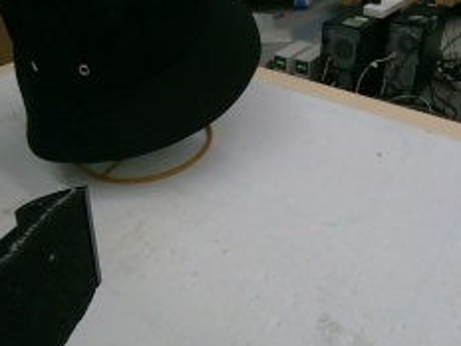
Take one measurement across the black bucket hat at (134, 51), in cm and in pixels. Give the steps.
True span ≈ 21.6 cm
Endpoints: (14, 51), (259, 51)
Apparent span = 259 − 14 = 245 px
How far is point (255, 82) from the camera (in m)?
0.618
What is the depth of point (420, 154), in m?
0.464
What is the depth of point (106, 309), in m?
0.323
